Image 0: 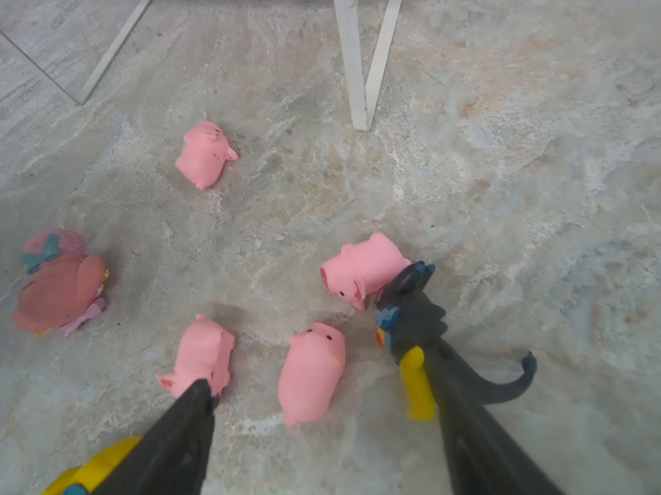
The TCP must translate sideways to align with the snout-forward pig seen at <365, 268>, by 1.8 cm to the right.
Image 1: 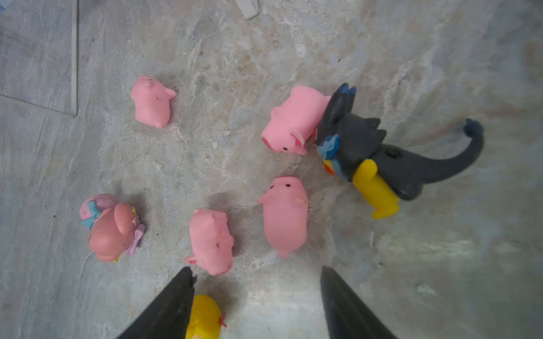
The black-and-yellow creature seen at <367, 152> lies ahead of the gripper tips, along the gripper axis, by 2.6 cm.
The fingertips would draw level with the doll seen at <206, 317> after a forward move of 1.5 cm.
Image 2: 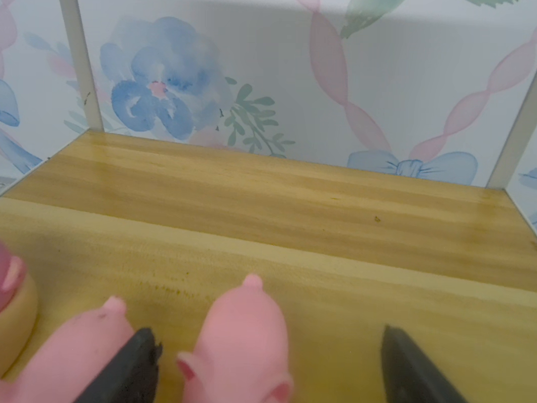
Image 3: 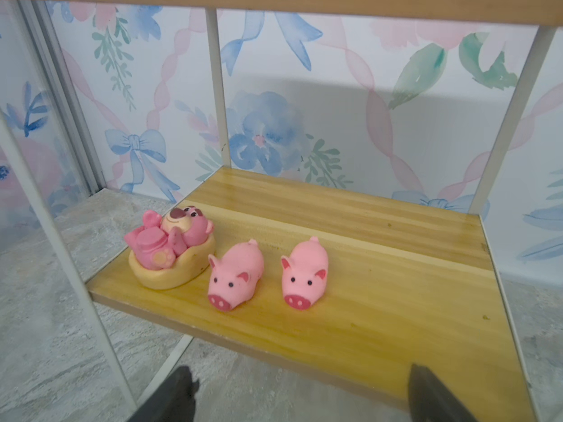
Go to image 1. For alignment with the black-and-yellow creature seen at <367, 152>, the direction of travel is right.
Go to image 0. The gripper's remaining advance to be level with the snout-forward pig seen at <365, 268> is 8.8 cm.
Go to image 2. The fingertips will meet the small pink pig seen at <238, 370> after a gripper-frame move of 1.0 cm to the left, 0.5 cm down and 0.3 cm back.
